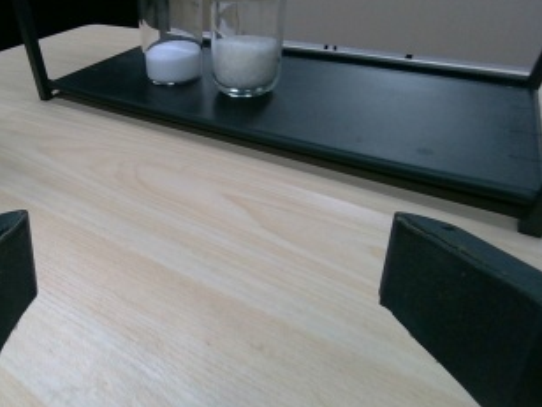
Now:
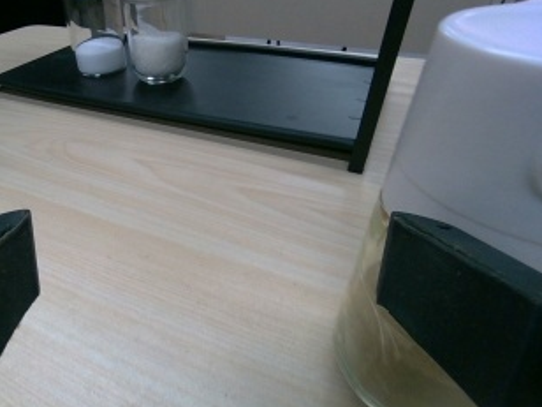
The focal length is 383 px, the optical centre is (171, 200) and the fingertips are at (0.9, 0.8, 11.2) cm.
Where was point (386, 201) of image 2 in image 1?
out of view
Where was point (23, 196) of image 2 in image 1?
[90, 237]
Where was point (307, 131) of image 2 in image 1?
[452, 172]
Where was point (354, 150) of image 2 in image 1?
[536, 206]
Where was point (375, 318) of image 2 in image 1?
out of view
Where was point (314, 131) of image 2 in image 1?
[462, 173]
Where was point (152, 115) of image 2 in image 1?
[238, 137]
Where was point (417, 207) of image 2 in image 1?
out of view
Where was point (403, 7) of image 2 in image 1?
out of view
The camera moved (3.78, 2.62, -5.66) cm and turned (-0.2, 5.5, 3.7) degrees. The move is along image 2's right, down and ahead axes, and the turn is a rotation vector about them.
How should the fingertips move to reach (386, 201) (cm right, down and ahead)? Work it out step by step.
Match in image 1: out of view, so can't triangulate
Estimated depth ~ 9.9 cm
Right of the camera = (x - centre x) * depth / focal length = (386 - 171) * 9.9 / 383 = 5.6 cm
Down from the camera = (y - centre y) * depth / focal length = (201 - 200) * 9.9 / 383 = 0.0 cm
Offset = (right, down, depth) - fingertips = (5.6, 0.0, 9.9) - (0.9, 0.8, 11.2) = (4.7, -0.8, -1.3) cm
Between the fingers? maybe
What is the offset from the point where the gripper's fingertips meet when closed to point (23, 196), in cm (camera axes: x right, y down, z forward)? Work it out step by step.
Match in image 1: (90, 237)
Lens distortion: small
With the camera's turn undone = (90, 237) rotated by (0.2, -5.5, -3.7) degrees = (53, 243)
Shift in y = 243 - 196 = 47 px
Pixels from centre = 243 - 200 = 43 px
Depth = (focal length * move down - pixels from centre * move ahead) / shift = (383 * 2.62 - 43 * (-5.66)) / 47 = (1003.46 - (-243.38)) / 47 = 1246.84 / 47 = 26.5 cm
Right of the camera = (x - centre x) * depth / focal length = (23 - 171) * 26.5 / 383 = -10.2 cm
Down from the camera = (y - centre y) * depth / focal length = (196 - 200) * 26.5 / 383 = -0.3 cm
Offset = (right, down, depth) - fingertips = (-10.2, -0.3, 26.5) - (0.9, 0.8, 11.2) = (-11.1, -1.1, 15.3) cm
Between the fingers? no
